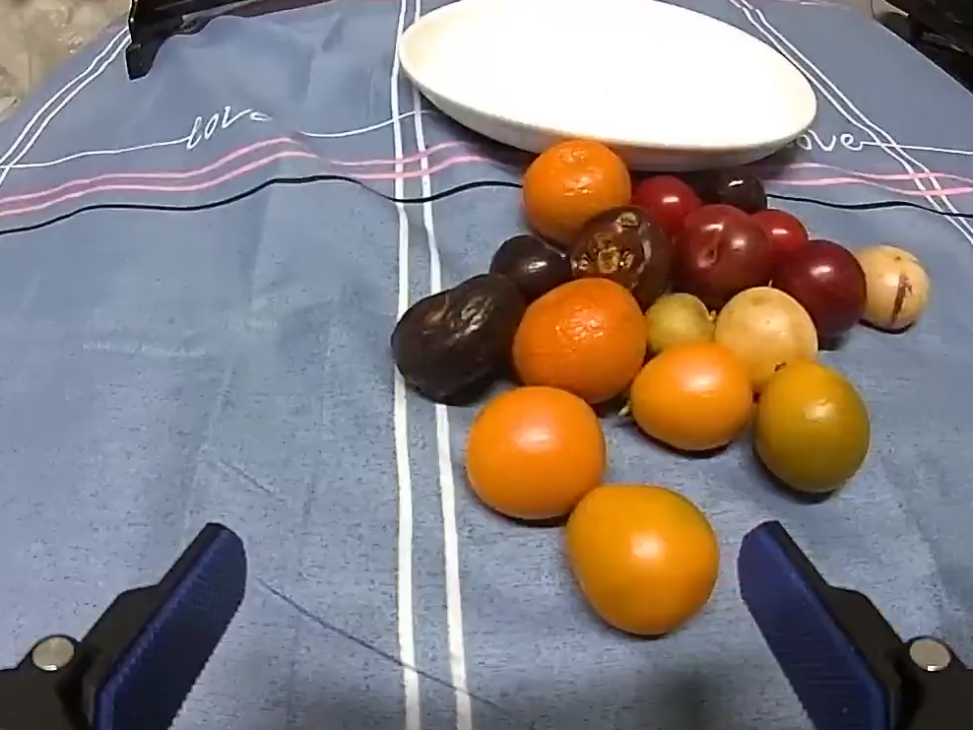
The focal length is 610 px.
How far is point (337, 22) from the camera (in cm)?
44.0
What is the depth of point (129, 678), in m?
0.063
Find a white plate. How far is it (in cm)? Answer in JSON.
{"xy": [657, 81], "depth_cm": 35.8}
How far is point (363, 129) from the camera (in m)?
0.322
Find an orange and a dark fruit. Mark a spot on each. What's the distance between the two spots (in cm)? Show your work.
Orange: pixel (640, 548), depth ≈ 13.5 cm
Dark fruit: pixel (449, 339), depth ≈ 18.5 cm
Offset in the image plane ≈ 6.9 cm
Depth offset = 18.5 - 13.5 = 5.0 cm
Total distance = sqrt(offset in the image plane^2 + depth offset^2) = sqrt(6.9^2 + 5.0^2) = 8.5 cm
